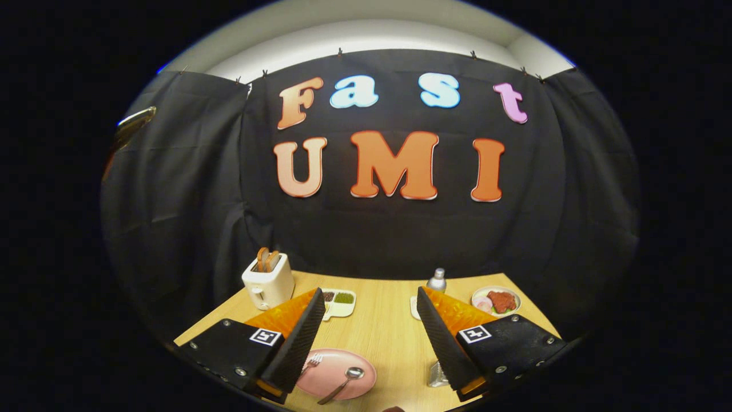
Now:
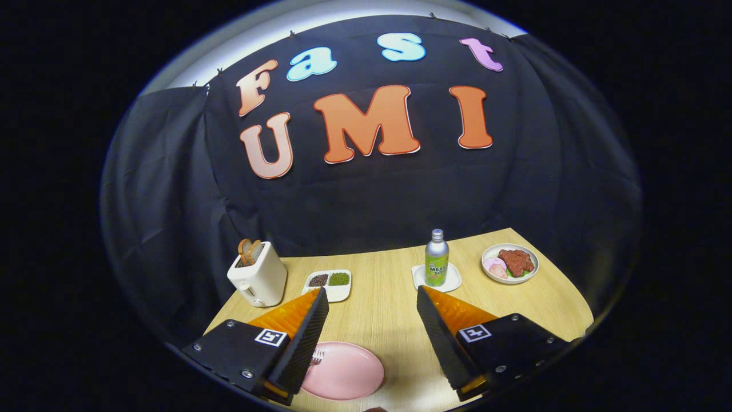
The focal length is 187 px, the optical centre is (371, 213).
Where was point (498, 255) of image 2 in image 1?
[487, 295]
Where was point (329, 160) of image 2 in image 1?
[354, 193]
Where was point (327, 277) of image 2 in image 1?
[333, 295]
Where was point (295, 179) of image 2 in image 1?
[319, 202]
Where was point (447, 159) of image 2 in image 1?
[458, 208]
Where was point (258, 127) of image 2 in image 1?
[294, 144]
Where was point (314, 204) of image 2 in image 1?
[331, 228]
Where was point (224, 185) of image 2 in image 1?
[247, 191]
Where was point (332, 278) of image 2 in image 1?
[338, 296]
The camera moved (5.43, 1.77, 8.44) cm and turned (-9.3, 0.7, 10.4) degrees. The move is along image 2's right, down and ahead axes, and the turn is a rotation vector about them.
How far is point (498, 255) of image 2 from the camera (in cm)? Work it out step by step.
Match in image 1: (487, 295)
Lens distortion: too large to triangulate
Depth ≈ 52.8 cm
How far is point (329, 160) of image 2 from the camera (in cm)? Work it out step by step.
Match in image 1: (354, 193)
Lens distortion: too large to triangulate
Depth ≈ 69.1 cm
